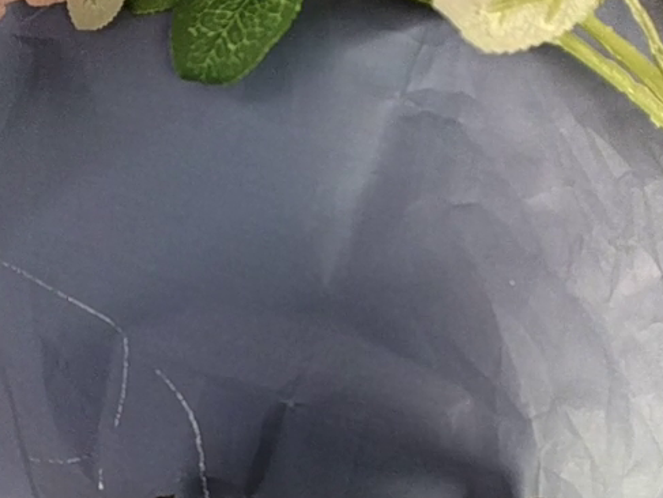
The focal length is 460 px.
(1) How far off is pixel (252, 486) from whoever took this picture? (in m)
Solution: 0.101 m, roughly.
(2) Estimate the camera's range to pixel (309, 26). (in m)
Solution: Depth: 0.099 m.
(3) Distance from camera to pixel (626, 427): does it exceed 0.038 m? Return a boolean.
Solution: True
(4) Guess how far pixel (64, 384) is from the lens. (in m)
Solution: I'd say 0.105 m.
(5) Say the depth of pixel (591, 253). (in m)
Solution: 0.094 m.
